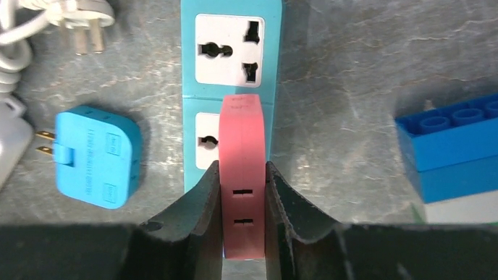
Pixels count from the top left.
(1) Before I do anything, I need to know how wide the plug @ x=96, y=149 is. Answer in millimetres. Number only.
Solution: 60
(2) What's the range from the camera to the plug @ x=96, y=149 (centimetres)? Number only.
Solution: 20.3
